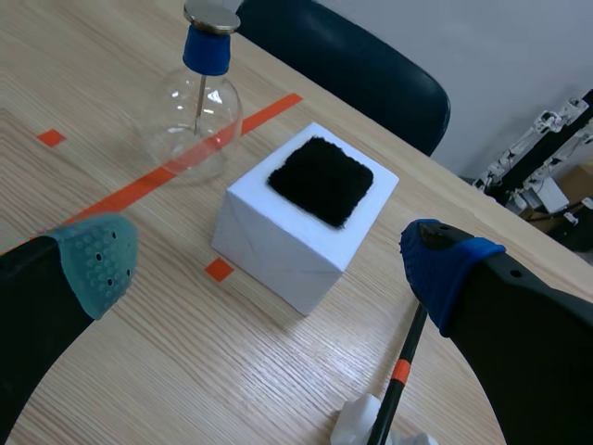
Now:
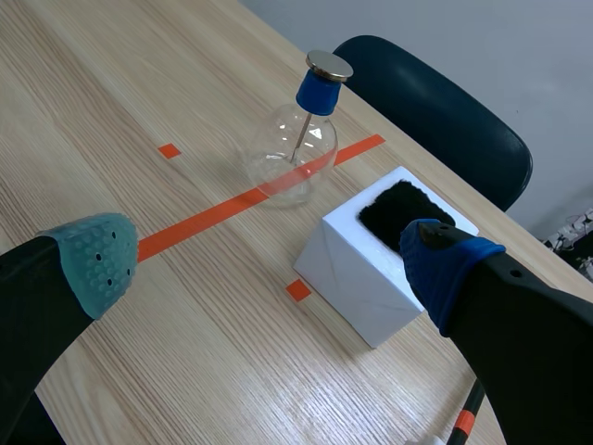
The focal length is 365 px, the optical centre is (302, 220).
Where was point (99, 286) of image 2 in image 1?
on the gripper
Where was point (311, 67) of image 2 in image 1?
[191, 21]
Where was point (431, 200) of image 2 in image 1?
[346, 154]
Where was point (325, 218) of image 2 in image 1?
[231, 188]
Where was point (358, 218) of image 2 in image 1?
[267, 183]
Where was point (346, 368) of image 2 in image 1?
[279, 341]
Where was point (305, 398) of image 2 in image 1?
[236, 381]
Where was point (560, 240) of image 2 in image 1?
[489, 177]
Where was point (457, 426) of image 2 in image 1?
[393, 378]
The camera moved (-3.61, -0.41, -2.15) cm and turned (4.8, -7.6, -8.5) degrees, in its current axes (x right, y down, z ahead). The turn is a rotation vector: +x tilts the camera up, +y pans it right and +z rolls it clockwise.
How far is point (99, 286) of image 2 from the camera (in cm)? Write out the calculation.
In image 1: it moves with the camera, so can't triangulate
Estimated depth ~ 9.8 cm
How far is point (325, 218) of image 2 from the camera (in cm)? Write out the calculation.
In image 1: (231, 188)
Lens distortion: small
Without the rotation = (231, 188) rotated by (-4.8, 7.6, 8.5) degrees = (283, 212)
Disparity in x = 283 - 325 = -42 px
Pixels from centre = 283 - 302 = -19 px
Depth = (focal length * move right - pixels from centre * move ahead) / disparity = (365 * (-3.61) - (-19) * (-2.15)) / (-42) = (-1317.65 - 40.85) / (-42) = -1358.5 / (-42) = 32.3 cm
